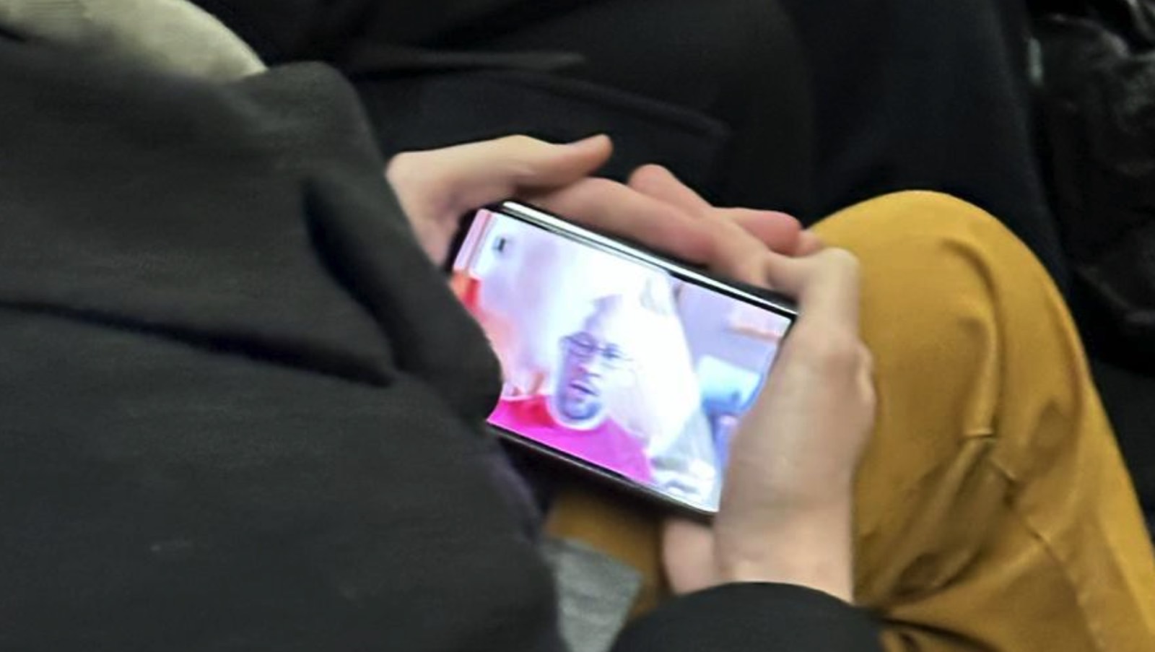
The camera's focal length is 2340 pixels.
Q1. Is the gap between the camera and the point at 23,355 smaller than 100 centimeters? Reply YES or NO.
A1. YES

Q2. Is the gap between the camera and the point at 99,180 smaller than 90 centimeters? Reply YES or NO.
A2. YES

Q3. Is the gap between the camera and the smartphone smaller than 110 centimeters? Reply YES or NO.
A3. YES

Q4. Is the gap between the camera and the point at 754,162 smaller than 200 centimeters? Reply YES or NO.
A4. YES

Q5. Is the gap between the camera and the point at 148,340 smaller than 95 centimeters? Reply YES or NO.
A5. YES

